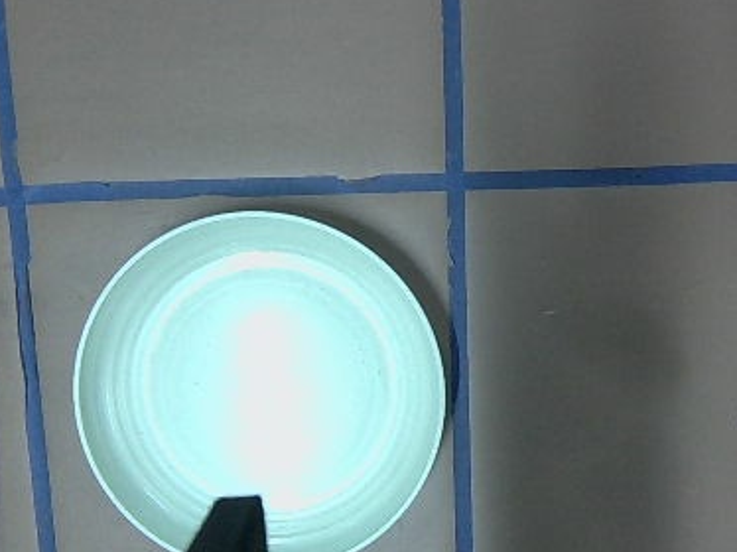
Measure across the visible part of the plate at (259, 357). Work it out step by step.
Actual size ≈ 19.8 cm
Opposite edges: (77, 351), (441, 428)
Size in pixels = sqrt((441 - 77)^2 + (428 - 351)^2) = 372 px
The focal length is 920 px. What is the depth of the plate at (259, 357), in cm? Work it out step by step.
Distance from the camera = focal length * actual size / size in pixels = 920 * 19.8 / 372 = 49.0 cm
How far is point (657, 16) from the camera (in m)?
0.486
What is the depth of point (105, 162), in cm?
49.1
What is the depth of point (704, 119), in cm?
49.4
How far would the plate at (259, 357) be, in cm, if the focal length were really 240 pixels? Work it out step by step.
Distance from the camera = focal length * actual size / size in pixels = 240 * 19.8 / 372 = 12.8 cm
